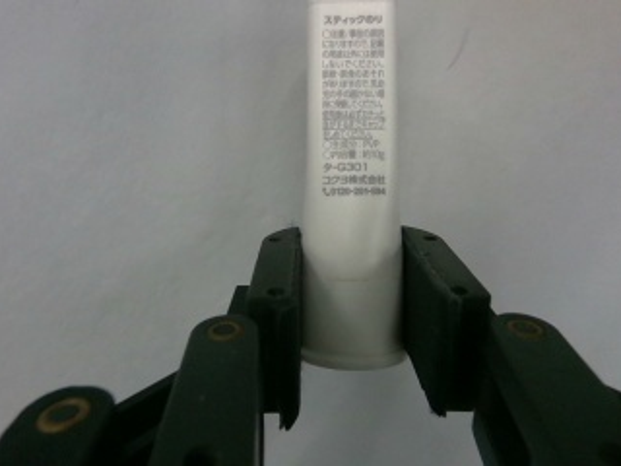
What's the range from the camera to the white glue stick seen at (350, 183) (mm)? 78 mm.
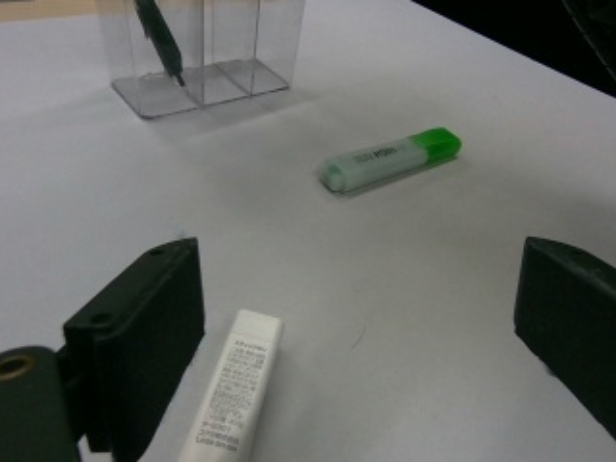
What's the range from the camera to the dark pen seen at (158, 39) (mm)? 250 mm.
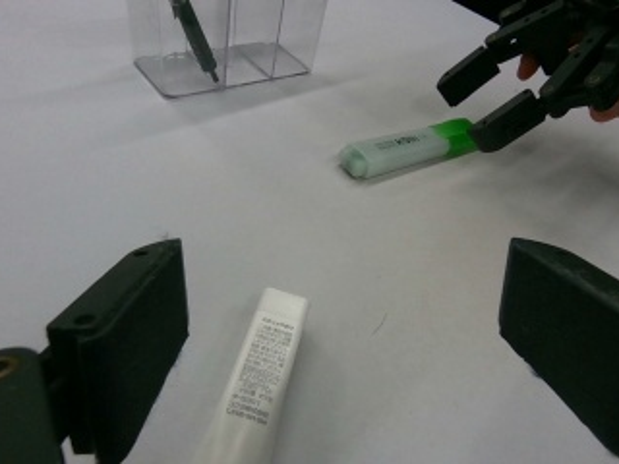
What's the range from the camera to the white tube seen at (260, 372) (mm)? 142 mm.
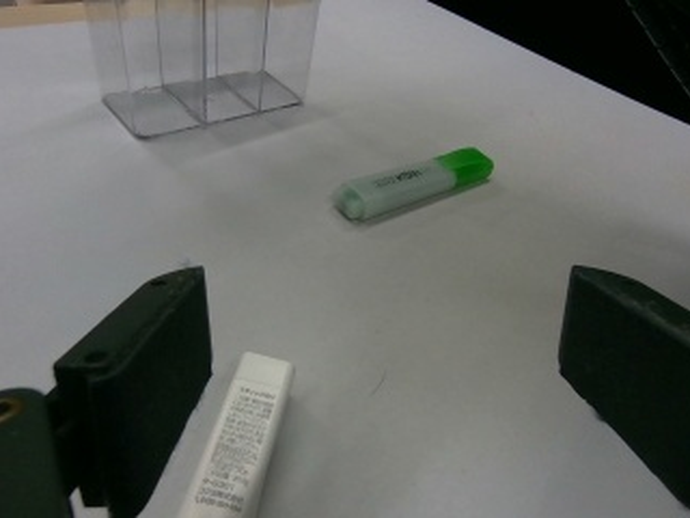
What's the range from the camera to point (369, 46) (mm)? 460 mm.
